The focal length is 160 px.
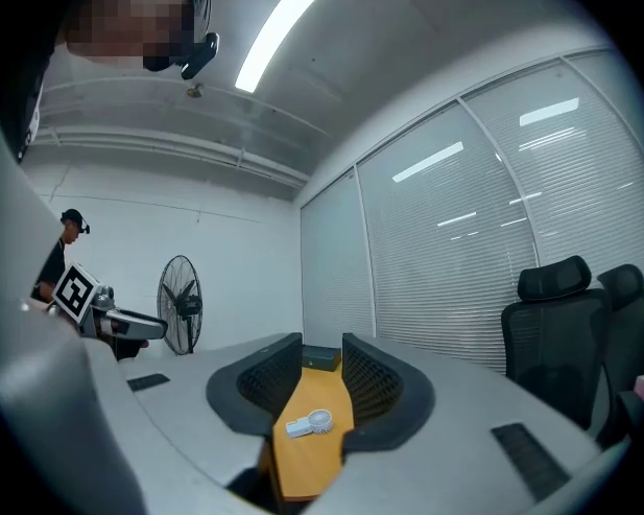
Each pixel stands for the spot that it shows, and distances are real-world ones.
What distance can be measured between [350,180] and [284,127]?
1.673 m

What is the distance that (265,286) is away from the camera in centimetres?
202.3

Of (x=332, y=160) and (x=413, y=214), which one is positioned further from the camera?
(x=332, y=160)

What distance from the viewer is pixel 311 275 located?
6.500ft

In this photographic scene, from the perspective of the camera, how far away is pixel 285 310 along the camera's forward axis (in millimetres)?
2070

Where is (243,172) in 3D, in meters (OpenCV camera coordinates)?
(-1.279, -1.374, 2.247)

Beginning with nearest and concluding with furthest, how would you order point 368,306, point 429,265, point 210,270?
1. point 429,265
2. point 368,306
3. point 210,270

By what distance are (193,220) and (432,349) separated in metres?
2.752

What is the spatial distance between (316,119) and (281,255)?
215.2 cm

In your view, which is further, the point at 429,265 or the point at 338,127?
the point at 338,127

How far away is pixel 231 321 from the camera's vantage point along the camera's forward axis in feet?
5.524

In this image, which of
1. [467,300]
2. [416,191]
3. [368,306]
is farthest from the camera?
[368,306]

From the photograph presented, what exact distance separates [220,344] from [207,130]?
120.09 inches

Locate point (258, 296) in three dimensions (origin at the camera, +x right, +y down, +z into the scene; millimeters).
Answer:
(-824, 500, 1939)

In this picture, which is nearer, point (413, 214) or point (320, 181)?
point (413, 214)

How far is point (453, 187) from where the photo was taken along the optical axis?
0.787m

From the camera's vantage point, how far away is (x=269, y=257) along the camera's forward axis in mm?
2157

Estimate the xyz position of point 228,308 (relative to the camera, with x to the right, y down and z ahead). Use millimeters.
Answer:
(-1135, 618, 1706)

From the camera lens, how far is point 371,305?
123.1 cm

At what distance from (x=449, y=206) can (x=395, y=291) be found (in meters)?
0.699

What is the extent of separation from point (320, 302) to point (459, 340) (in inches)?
53.86

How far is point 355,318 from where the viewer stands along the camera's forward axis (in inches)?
53.52

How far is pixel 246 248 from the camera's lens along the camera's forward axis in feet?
6.624
